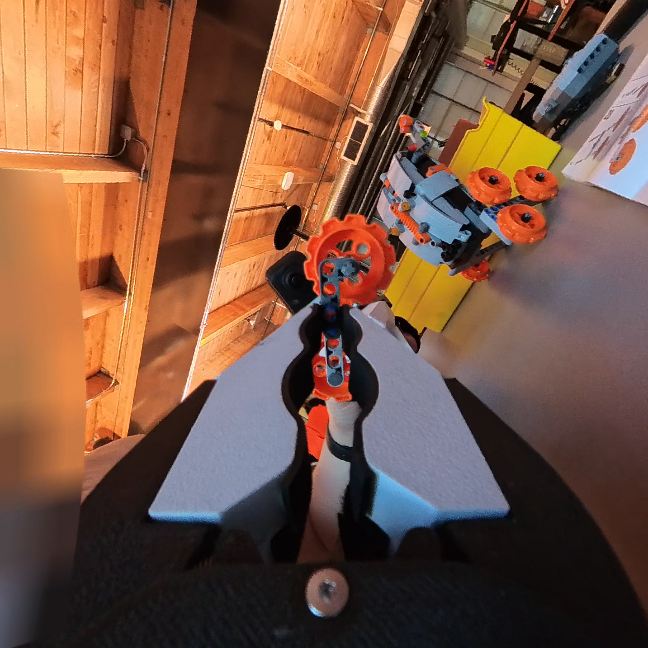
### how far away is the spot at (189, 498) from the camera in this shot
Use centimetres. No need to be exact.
7 cm.

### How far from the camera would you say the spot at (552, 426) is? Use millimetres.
140 mm.

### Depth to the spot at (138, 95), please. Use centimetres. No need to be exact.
304 cm.

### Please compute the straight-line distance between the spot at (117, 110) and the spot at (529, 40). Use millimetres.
5333 mm.

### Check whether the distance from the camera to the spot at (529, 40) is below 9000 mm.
Yes.

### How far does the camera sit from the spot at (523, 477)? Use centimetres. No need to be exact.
7 cm.

